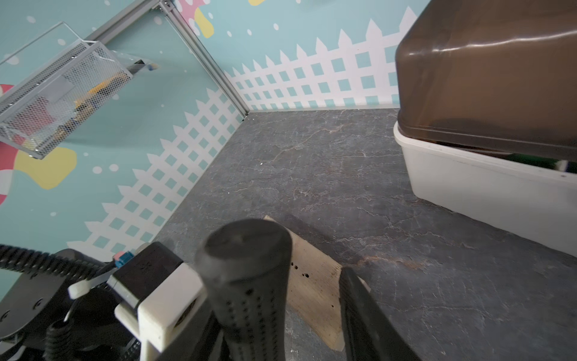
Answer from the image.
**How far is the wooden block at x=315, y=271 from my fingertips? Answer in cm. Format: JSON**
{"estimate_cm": 20.7}

